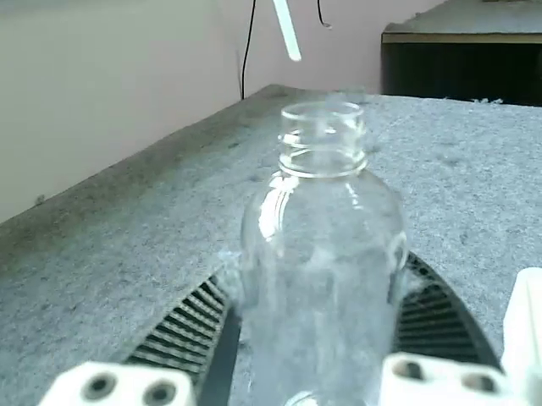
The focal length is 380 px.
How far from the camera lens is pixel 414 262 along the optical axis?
0.113 m

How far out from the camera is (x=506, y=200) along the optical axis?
1.145 feet

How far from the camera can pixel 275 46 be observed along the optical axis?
29.64 inches

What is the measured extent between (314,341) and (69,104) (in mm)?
469

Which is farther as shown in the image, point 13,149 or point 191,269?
point 13,149

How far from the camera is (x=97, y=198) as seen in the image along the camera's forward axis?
454mm

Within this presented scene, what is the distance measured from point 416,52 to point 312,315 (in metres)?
1.353

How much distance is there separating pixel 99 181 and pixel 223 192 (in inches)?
7.04

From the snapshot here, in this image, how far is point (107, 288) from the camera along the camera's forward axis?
32.0 centimetres

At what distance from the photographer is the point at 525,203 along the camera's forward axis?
0.341 metres

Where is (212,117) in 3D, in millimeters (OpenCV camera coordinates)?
(-97, -142, 646)

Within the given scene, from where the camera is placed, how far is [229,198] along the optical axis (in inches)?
16.39

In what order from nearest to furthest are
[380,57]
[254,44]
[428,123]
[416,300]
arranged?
[416,300]
[428,123]
[254,44]
[380,57]

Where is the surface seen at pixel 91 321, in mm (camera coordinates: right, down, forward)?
(-135, 90, 290)

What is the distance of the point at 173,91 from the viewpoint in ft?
1.925

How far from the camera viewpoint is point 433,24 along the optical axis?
111.1 cm

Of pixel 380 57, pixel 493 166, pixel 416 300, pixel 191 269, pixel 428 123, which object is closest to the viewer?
pixel 416 300

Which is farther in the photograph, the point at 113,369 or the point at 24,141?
the point at 24,141

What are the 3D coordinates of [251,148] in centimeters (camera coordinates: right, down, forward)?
(-2.5, -7.3, 52.0)

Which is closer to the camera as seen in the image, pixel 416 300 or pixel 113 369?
pixel 113 369

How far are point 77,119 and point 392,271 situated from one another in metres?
0.480

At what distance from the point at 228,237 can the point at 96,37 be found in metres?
0.317

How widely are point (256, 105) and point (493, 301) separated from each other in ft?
1.674
